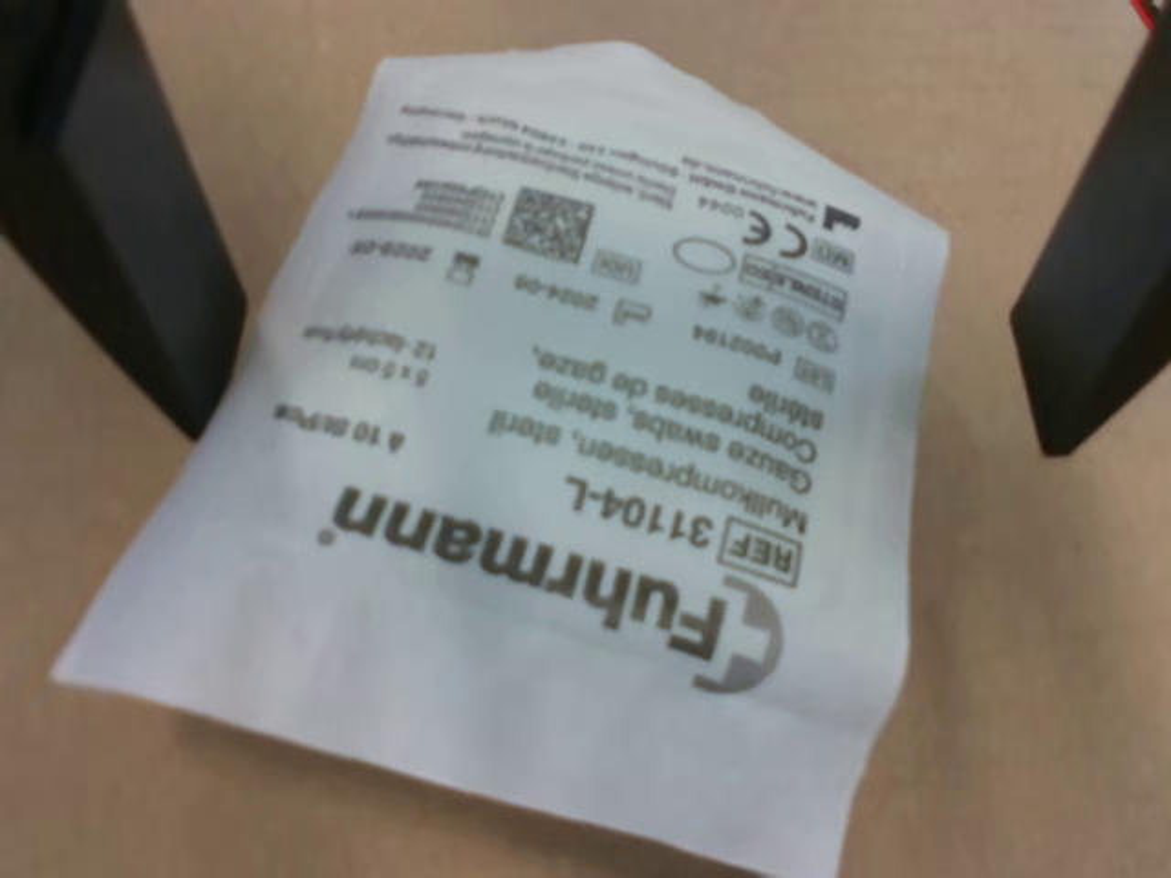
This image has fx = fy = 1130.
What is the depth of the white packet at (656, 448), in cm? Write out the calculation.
Real size ≈ 6.9 cm
Edge pixels: (255, 338), (908, 517)
Size in the image = √((908 - 255)² + (517 - 338)²) = 677 px
Distance from the camera = focal length · real size / size in the image = 1130 · 6.9 / 677 = 11.5 cm
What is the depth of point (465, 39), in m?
0.17
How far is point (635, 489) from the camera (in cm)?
10.6
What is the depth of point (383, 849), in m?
0.11
